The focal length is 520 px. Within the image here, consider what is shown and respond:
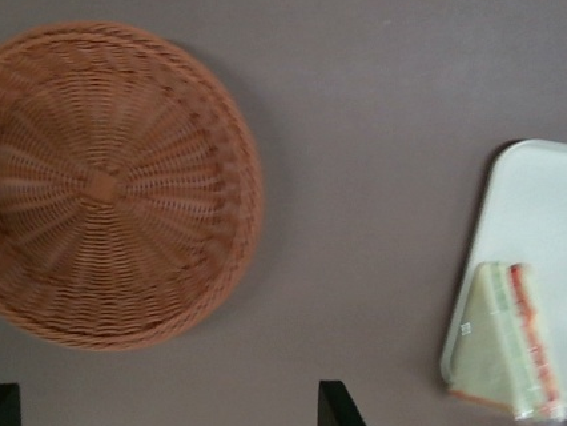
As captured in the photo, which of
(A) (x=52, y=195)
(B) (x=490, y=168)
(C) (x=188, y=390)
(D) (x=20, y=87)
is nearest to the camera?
(D) (x=20, y=87)

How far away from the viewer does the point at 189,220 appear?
49.1cm

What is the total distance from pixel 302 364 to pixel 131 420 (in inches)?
7.68

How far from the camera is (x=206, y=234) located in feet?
1.61

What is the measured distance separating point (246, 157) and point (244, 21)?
130 mm

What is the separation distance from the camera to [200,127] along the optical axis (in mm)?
465

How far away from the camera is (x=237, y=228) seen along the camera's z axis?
1.483 ft

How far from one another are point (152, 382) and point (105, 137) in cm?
26.3

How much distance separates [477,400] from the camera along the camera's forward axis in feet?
1.69

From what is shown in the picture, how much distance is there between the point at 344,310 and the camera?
54.0cm

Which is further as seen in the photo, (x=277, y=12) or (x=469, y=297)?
(x=469, y=297)

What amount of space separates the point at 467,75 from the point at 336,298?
0.822 ft

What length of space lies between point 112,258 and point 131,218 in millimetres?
45

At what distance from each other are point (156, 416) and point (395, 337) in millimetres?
268

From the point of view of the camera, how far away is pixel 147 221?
19.24 inches

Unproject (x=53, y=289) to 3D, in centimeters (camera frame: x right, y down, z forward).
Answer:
(-22.6, 7.5, 49.4)

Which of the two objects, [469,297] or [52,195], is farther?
[469,297]

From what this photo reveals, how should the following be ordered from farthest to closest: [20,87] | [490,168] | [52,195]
[490,168]
[52,195]
[20,87]

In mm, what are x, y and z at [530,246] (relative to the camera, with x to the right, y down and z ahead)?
(244, 33, 534)

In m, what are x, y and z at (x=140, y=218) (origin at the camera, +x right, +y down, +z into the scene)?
(-0.138, 0.006, 0.487)

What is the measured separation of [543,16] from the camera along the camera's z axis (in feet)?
1.57

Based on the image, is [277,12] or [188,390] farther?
[188,390]

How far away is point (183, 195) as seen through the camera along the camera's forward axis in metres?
0.48
